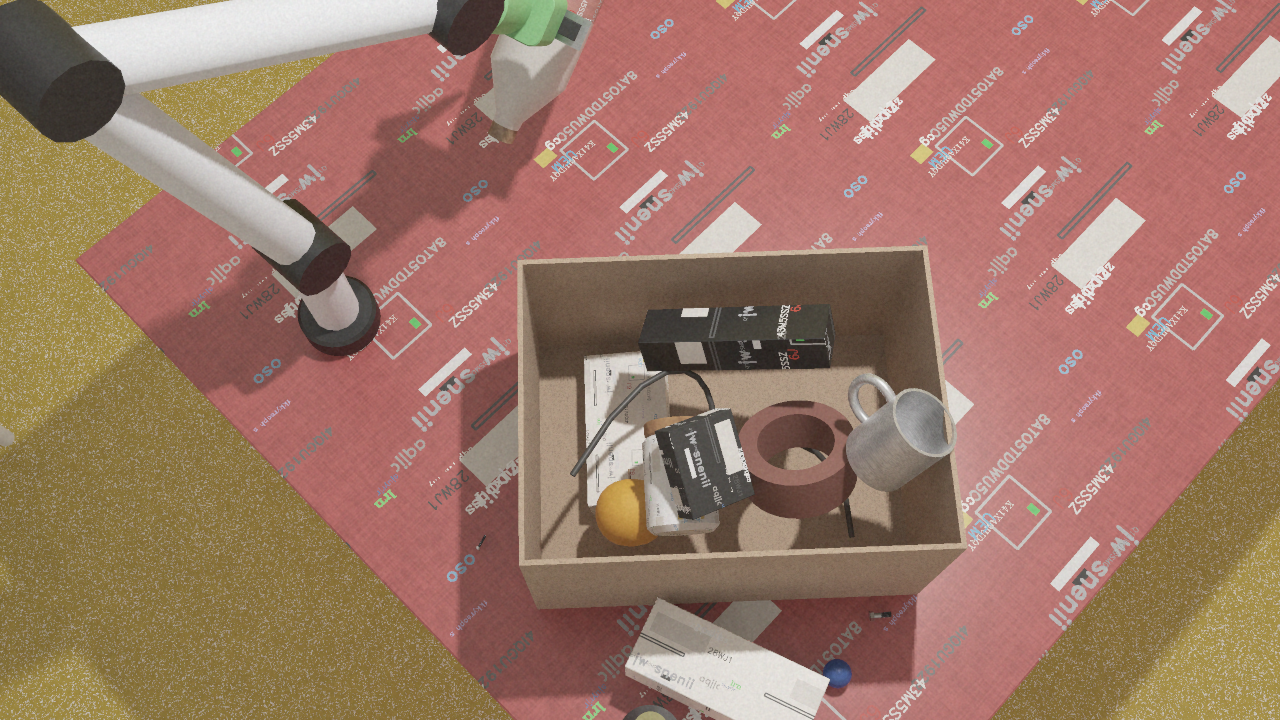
Query: How far apart are the box seen at (720, 670) and the mug seen at (885, 441) in real space, point to point? Reply in plain English.
Result: 0.9 feet or so.
Query: Depth of the ball seen at (837, 673) from the viewer? Reply in plain English.
Result: Looks like 4.2 feet.
Query: Estimate the camera's range to the mug seen at (885, 441). Reply in plain English.
Result: 3.8 feet.
